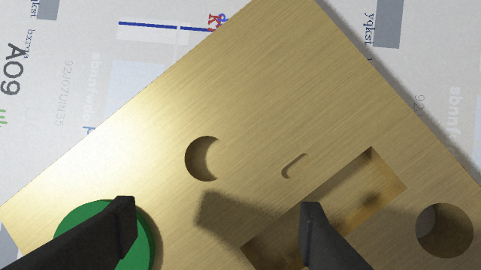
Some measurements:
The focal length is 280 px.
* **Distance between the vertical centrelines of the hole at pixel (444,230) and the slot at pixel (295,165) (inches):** 3
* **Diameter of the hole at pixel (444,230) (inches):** 1
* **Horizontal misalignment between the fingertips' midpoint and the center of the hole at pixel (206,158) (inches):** 1
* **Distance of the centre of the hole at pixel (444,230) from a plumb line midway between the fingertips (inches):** 4
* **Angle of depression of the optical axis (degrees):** 83
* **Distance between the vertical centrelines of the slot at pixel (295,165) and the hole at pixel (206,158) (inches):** 2
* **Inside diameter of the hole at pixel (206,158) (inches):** 1
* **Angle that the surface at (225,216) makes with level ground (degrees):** 0
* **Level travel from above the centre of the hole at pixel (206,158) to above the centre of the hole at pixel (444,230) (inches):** 5
